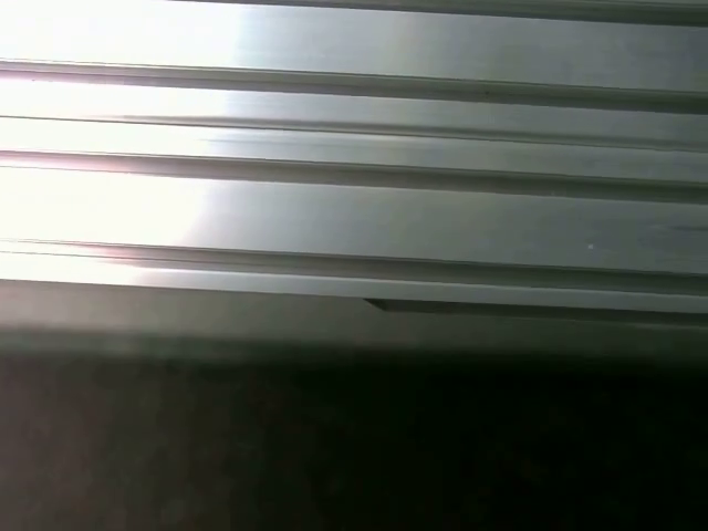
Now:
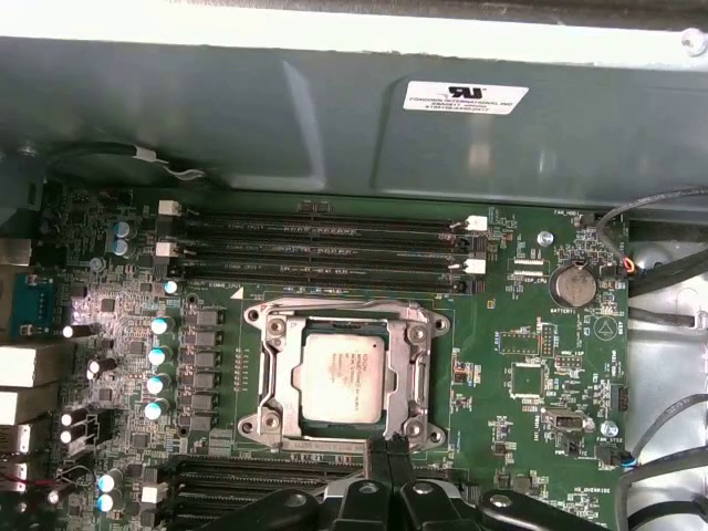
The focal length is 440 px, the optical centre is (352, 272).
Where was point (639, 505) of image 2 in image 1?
out of view
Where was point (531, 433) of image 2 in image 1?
out of view
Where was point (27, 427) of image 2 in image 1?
out of view
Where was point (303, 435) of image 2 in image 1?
out of view
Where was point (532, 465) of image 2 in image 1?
out of view
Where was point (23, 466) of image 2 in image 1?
out of view
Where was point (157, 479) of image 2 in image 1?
out of view
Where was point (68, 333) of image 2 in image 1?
out of view
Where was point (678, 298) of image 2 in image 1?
out of view
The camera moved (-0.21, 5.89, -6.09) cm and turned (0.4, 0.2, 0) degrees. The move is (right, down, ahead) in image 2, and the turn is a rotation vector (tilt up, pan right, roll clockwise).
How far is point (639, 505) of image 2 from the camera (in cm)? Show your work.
In image 1: out of view, so can't triangulate
Depth by eye ≈ 22.7 cm
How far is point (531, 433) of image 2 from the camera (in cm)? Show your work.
In image 1: out of view, so can't triangulate
Depth by eye ≈ 21.8 cm
